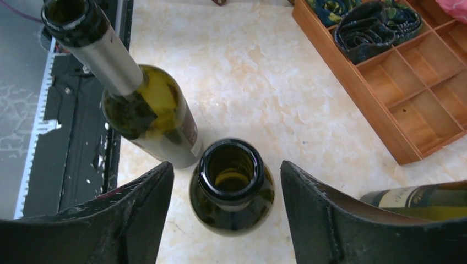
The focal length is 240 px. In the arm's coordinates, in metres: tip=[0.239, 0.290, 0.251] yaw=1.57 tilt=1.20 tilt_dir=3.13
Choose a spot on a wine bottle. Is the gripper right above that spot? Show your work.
Wine bottle: pixel (145, 106)
Going straight down, the gripper lands at: (227, 166)
Offset right in the picture ≈ -0.068 m
Offset up in the picture ≈ 0.056 m
Picture right, in the arm's axes = (cos(yaw), sin(yaw)) = (cos(1.57), sin(1.57)) = (0.001, 1.000)
Picture up, in the arm's axes = (-sin(yaw), cos(yaw)) = (-1.000, 0.001)
Move = offset right × picture right + offset up × picture up = -0.068 × (0.001, 1.000) + 0.056 × (-1.000, 0.001) = (-0.056, -0.068) m
New position = tip + move = (0.239, 0.290) + (-0.056, -0.068) = (0.183, 0.222) m
Distance to move = √((-0.056)² + (-0.068)²) = 0.088 m
Lined up (within 0.02 m)? 0.088 ≥ 0.02, so no
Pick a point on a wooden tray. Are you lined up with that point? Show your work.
Wooden tray: pixel (406, 85)
Going straight down, the gripper lands at: (227, 166)
Offset right in the picture ≈ 0.314 m
Offset up in the picture ≈ 0.185 m
Picture right, in the arm's axes = (cos(yaw), sin(yaw)) = (cos(1.57), sin(1.57)) = (0.001, 1.000)
Picture up, in the arm's axes = (-sin(yaw), cos(yaw)) = (-1.000, 0.001)
Move = offset right × picture right + offset up × picture up = 0.314 × (0.001, 1.000) + 0.185 × (-1.000, 0.001) = (-0.185, 0.314) m
New position = tip + move = (0.239, 0.290) + (-0.185, 0.314) = (0.054, 0.604) m
Distance to move = √((-0.185)² + 0.314²) = 0.364 m
Lined up (within 0.02 m)? 0.364 ≥ 0.02, so no
